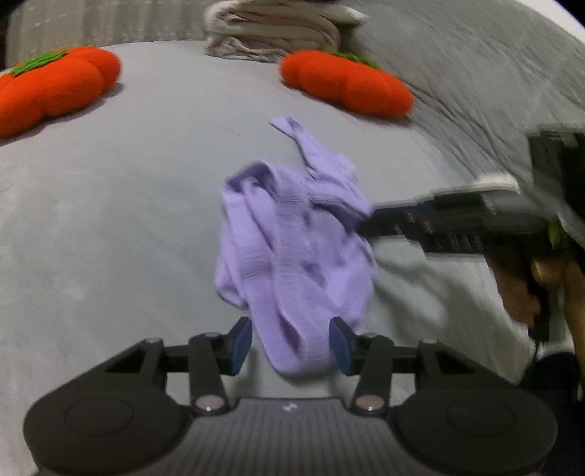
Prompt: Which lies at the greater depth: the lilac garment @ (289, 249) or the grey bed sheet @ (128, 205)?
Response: I'd go with the grey bed sheet.

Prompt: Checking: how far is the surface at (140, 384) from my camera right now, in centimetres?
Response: About 6.1 centimetres.

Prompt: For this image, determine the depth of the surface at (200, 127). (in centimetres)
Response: Looks like 36.2 centimetres.

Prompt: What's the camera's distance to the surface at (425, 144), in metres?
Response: Roughly 0.597 metres from the viewpoint.

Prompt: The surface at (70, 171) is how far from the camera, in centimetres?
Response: Its depth is about 23.4 centimetres.

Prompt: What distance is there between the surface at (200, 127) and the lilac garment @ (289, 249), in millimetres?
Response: Looks like 287 millimetres.

